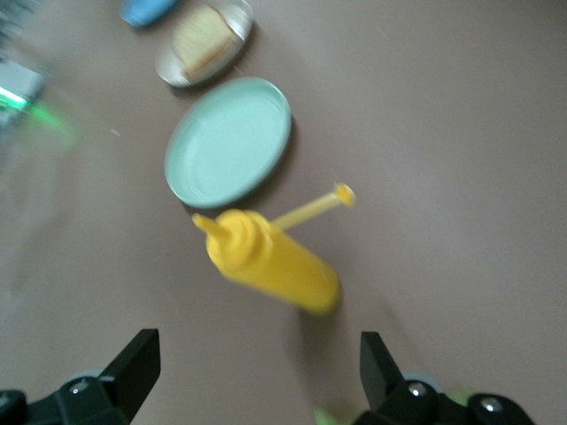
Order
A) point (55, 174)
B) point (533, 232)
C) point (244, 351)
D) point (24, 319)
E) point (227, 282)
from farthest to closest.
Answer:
point (55, 174) > point (24, 319) > point (227, 282) > point (244, 351) > point (533, 232)

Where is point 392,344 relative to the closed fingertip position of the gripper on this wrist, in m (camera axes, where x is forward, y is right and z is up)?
(0.126, 0.102, -0.051)

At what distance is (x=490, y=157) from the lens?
315 mm

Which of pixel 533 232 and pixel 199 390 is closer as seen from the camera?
pixel 533 232

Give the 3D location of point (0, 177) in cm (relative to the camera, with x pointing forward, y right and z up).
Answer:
(83.5, -70.2, 9.0)

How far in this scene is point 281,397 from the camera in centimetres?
31.4

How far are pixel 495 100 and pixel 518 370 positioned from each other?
246 mm

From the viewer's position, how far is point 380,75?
1.364 feet

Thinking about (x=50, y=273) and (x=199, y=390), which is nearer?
(x=199, y=390)

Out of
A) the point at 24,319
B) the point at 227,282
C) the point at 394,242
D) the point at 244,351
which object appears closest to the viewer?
the point at 394,242

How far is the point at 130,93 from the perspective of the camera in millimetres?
702

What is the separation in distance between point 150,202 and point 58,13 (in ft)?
3.729

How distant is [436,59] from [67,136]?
0.752 metres

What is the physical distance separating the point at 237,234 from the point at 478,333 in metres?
0.203

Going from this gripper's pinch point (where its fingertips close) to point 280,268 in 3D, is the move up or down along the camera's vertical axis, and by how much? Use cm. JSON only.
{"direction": "up", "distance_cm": 2.2}

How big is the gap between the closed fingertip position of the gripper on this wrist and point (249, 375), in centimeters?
20.1

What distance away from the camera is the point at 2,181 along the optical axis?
2.696 ft

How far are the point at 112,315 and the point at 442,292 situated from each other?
1.353 feet

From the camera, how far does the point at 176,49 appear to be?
639mm

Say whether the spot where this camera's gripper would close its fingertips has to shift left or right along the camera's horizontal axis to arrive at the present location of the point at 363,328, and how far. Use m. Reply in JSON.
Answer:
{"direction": "right", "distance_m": 0.080}

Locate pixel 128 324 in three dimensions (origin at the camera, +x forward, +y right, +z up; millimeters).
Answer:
(439, -202, -143)

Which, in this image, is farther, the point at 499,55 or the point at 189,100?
the point at 189,100

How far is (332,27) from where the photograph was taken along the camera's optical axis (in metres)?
0.495

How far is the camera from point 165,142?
1.876 ft

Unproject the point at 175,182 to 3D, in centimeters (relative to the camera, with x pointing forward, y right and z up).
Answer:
(48.1, -15.4, 4.4)

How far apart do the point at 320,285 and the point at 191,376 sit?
18.7 centimetres

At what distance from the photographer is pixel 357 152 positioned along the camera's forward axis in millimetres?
385
